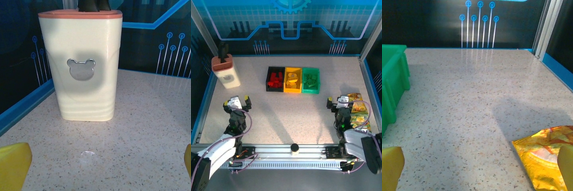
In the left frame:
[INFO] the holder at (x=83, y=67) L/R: left
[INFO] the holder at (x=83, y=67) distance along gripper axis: 0.18 meters
